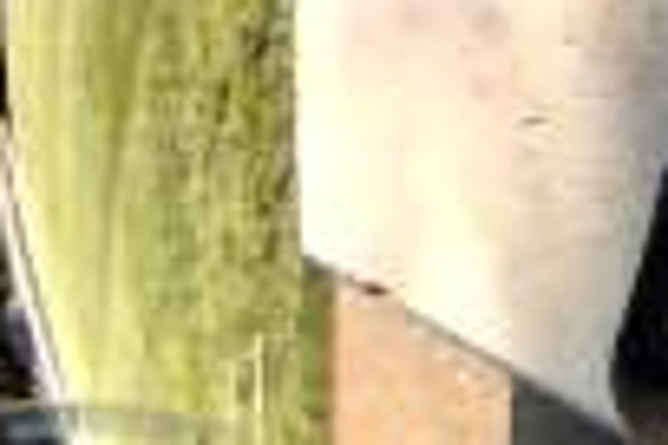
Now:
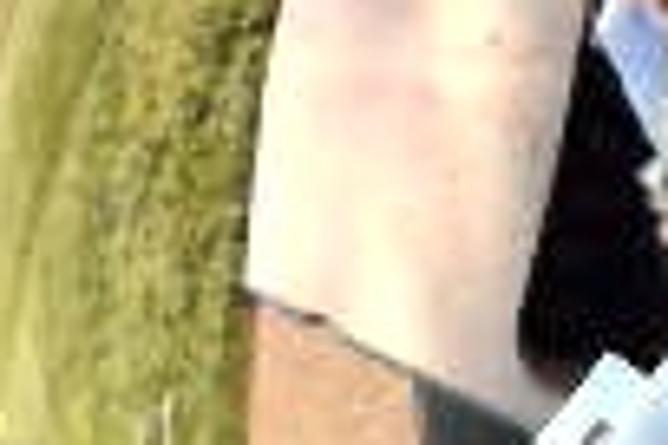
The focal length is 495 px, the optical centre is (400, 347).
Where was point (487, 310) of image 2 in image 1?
[576, 291]
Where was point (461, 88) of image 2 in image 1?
[528, 3]
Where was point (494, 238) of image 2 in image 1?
[582, 199]
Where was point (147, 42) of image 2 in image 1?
out of view
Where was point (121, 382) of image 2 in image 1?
[210, 326]
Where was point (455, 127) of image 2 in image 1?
[525, 56]
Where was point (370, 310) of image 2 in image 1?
[436, 283]
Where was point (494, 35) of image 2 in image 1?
out of view
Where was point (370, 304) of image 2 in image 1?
[435, 276]
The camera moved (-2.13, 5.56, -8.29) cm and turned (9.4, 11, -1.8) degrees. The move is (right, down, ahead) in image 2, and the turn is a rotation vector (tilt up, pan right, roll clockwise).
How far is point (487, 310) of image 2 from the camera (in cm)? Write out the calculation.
Match in image 1: (576, 291)
Lens distortion: small
Without the rotation = (576, 291) rotated by (-9.4, -11, 1.8) degrees = (474, 377)
Shift in y = 377 - 310 = 67 px
Pixels from centre = 377 - 347 = 30 px
Depth = (focal length * move down - pixels from centre * move ahead) / shift = (495 * 5.56 - 30 * (-8.29)) / 67 = (2752.2 - (-248.7)) / 67 = 3000.9 / 67 = 44.8 cm
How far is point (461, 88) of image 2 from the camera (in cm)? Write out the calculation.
Match in image 1: (528, 3)
Lens distortion: too large to triangulate
Estimated depth: about 41.8 cm
